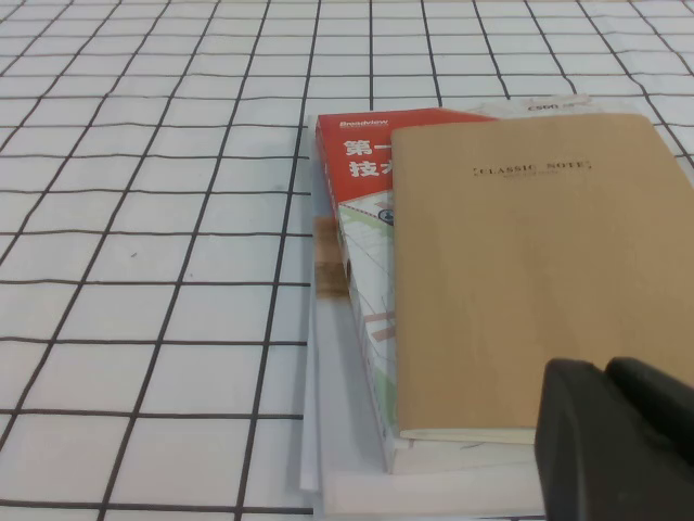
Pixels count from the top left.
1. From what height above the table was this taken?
22.0 cm.
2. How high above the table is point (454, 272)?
3.3 cm.
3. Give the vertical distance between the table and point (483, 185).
3.3 cm.
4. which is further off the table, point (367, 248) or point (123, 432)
Point (367, 248).
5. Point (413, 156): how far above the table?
3.0 cm.
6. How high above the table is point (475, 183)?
3.3 cm.
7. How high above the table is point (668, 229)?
3.6 cm.
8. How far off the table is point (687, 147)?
0.0 cm.
